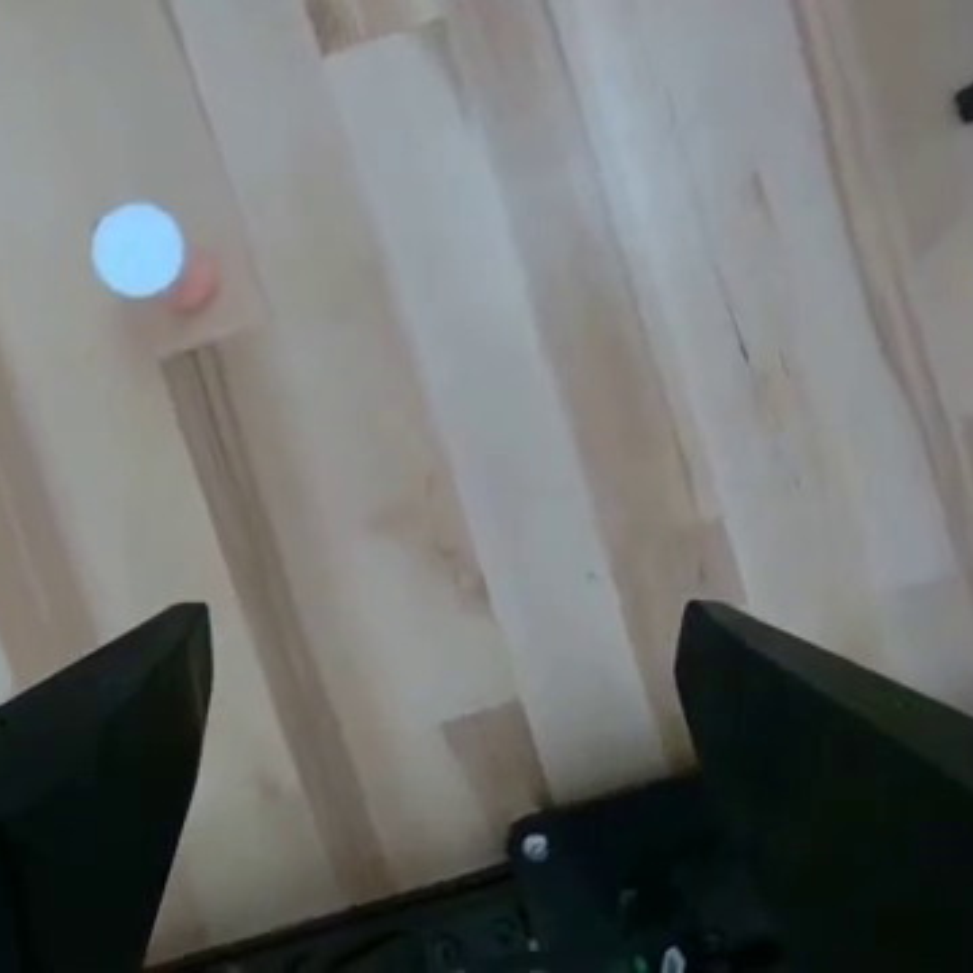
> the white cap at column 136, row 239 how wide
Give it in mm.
around 26 mm
